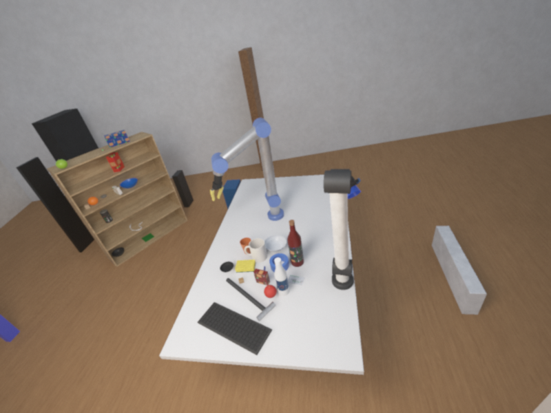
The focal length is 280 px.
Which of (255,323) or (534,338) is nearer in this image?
(255,323)

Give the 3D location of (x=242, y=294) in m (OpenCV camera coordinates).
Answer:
(-0.175, 0.460, 1.469)

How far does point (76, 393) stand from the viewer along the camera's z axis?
1.797 metres

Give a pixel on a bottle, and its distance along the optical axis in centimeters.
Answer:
(295, 246), 149.5 centimeters

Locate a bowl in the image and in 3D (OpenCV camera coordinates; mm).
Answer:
[226, 266], at (-289, 358, 1666)

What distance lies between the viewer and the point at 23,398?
181.8cm

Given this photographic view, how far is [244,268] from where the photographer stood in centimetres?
159.9

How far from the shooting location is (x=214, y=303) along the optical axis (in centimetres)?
144.2

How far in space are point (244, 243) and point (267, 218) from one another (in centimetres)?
33.0

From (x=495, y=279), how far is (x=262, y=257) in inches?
67.84

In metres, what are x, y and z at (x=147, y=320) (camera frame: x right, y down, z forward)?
(-0.992, 0.885, 2.177)

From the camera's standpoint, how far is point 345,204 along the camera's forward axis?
41.77 inches

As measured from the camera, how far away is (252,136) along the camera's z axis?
5.295ft

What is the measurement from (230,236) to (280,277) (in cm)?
64.9

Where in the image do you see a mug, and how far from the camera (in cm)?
(259,252), 161.6 cm

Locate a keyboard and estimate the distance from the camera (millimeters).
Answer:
[235, 327], 1312 millimeters

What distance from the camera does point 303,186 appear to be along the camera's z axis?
2.296m

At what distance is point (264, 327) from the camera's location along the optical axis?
1.290 metres

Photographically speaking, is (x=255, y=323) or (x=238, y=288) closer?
(x=255, y=323)

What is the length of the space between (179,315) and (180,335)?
117 mm

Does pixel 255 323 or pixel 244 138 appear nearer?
pixel 255 323
